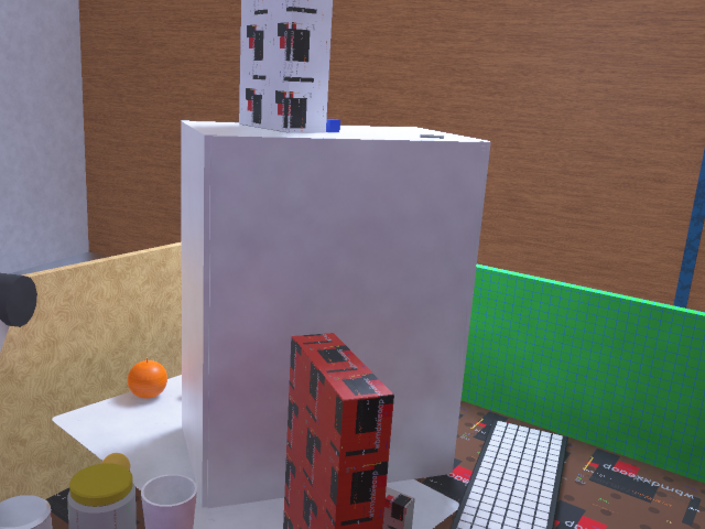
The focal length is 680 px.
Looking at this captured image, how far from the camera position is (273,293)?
2.960ft

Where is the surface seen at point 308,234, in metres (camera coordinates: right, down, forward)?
(-0.058, -0.040, 0.897)

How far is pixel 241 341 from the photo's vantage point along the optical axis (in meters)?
0.90

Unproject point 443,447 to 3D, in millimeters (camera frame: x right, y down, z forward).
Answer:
(142, 287, 1072)

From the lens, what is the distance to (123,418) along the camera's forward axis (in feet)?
3.88

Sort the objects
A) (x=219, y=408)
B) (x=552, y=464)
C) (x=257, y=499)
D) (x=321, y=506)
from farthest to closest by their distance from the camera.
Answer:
(x=552, y=464), (x=257, y=499), (x=219, y=408), (x=321, y=506)

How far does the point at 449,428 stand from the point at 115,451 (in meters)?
0.54

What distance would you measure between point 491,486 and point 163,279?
32.84 inches

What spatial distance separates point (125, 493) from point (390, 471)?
0.41 m

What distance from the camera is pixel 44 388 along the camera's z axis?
129.2 centimetres

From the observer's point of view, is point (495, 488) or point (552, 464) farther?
point (552, 464)

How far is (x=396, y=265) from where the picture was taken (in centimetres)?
95.6

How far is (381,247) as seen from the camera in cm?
94.0

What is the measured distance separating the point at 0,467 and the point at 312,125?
892 millimetres

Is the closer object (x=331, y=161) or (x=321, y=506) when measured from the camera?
(x=321, y=506)

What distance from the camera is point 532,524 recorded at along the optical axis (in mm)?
961

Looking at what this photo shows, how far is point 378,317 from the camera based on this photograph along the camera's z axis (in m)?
0.97
